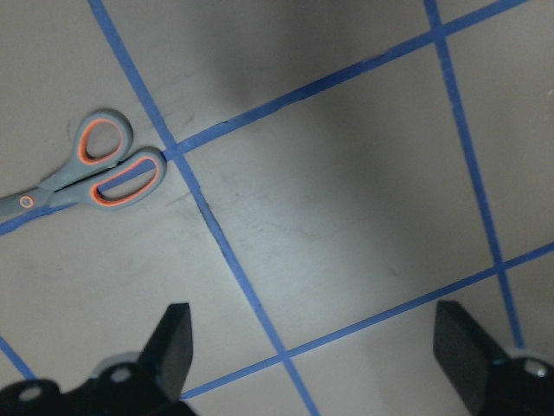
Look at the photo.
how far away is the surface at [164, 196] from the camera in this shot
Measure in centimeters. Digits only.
34.5
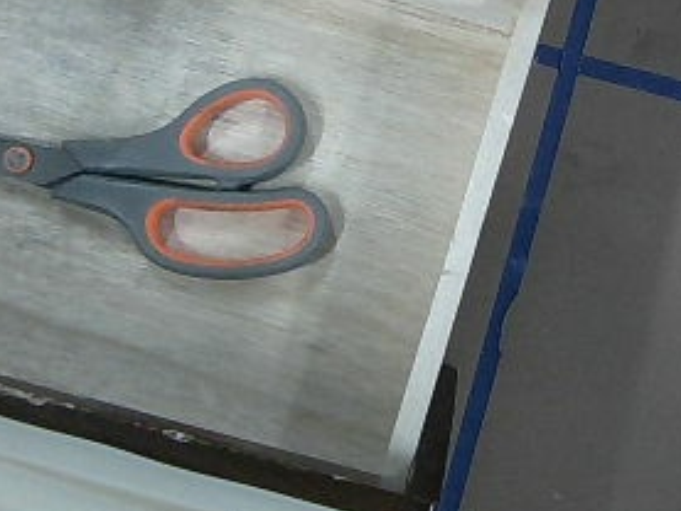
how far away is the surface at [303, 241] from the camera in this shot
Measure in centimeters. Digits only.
45.2
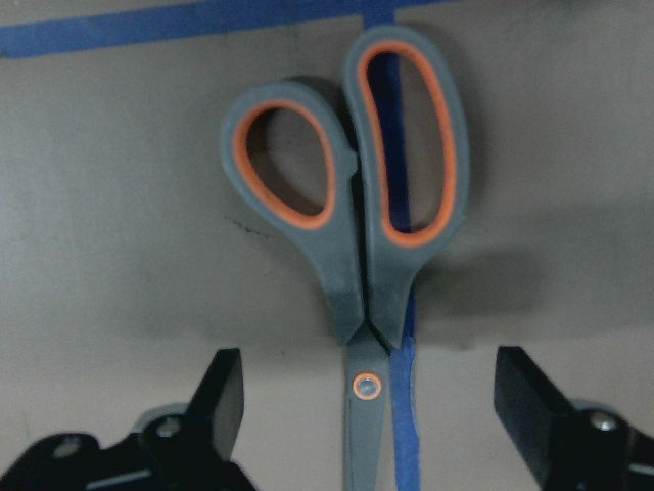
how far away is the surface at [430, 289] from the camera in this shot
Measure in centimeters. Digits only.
16.9
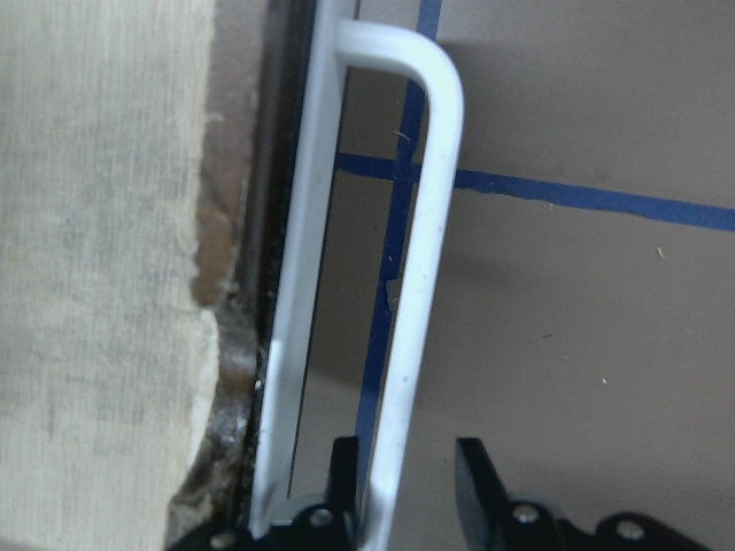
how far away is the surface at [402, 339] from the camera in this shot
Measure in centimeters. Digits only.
15.8
